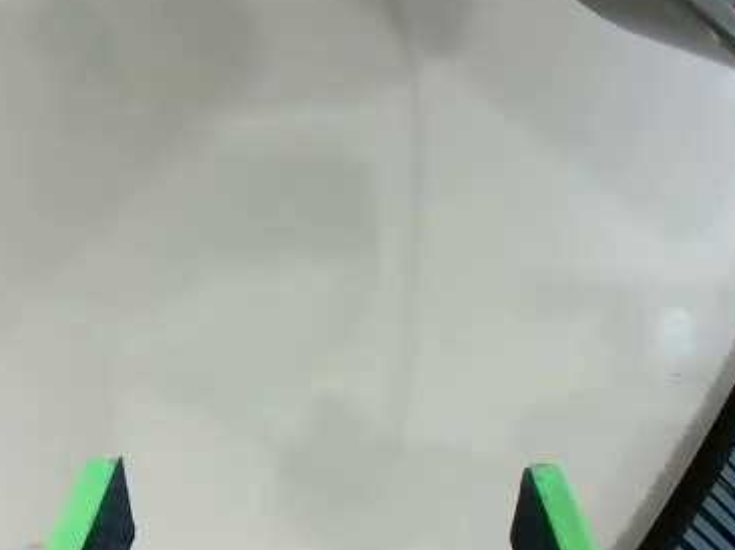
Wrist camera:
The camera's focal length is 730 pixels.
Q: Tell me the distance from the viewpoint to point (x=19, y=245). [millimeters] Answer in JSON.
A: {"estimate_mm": 247}
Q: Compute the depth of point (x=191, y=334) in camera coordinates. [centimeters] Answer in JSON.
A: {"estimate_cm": 25.7}
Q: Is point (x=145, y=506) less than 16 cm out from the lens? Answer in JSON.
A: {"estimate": false}
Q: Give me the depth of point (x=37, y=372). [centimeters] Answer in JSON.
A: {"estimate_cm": 24.2}
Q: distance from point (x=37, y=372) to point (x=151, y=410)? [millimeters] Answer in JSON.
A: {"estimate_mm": 45}
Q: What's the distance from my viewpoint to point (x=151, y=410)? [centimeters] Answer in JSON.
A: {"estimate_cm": 24.9}
